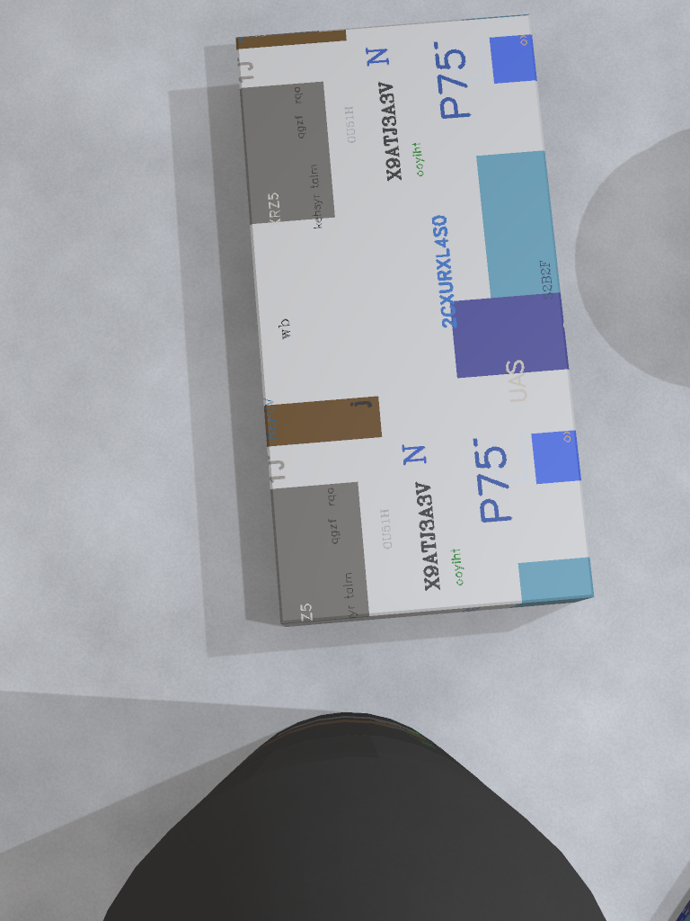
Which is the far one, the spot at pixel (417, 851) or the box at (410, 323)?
The box at (410, 323).

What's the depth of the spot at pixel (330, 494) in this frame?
42.4 centimeters.

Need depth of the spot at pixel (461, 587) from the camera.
42.0 centimeters.

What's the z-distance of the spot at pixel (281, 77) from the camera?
44.4 centimeters.

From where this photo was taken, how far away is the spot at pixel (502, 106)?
44.3 centimeters.

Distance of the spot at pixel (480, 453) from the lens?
42.6 centimeters.

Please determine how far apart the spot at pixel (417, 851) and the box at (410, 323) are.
25.4 centimeters.

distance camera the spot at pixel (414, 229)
43.7 centimeters.

